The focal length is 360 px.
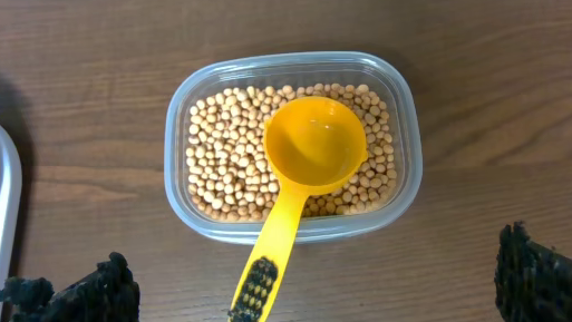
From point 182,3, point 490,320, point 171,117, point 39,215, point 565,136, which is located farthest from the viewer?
point 182,3

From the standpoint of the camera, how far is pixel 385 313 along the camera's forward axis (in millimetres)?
266

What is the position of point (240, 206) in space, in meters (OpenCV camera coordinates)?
(-0.029, 0.029, 0.236)

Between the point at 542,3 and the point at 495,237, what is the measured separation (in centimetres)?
21.8

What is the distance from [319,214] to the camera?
0.23 m

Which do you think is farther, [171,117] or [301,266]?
[301,266]

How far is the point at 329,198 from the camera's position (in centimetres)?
24.0

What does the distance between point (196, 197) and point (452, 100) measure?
0.722 feet

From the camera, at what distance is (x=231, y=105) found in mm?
254

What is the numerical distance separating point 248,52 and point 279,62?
96 mm

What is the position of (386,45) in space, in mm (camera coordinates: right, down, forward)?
(89, -103, 315)

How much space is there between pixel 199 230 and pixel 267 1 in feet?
0.74

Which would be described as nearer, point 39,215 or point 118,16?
point 39,215

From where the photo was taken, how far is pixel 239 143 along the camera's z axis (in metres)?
0.25

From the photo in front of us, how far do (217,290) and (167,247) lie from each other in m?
0.05

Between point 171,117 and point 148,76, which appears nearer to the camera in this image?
point 171,117

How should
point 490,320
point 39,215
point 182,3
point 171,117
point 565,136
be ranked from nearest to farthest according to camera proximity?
point 171,117
point 490,320
point 565,136
point 39,215
point 182,3

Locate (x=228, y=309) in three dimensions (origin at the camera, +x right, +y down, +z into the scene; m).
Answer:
(-0.043, 0.112, 0.277)

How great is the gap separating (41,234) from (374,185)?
26.9cm

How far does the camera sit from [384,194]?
0.23m

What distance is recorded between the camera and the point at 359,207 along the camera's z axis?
0.23 m

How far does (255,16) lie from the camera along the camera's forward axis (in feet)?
1.09

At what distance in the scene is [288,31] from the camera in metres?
0.33
